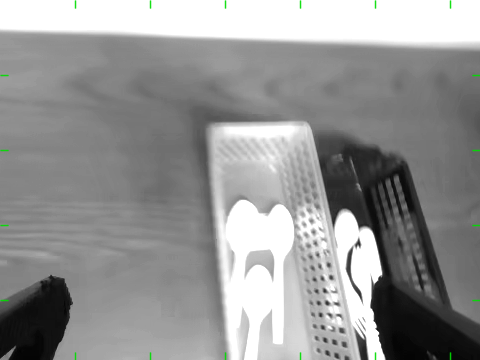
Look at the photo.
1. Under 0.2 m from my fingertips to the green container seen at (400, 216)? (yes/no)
No.
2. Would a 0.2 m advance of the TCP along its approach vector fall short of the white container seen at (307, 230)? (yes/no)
Yes.
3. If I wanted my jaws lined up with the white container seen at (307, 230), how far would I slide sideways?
Seen from the wrist camera, the white container seen at (307, 230) is offset from the fingertips by 0.11 m to the right.
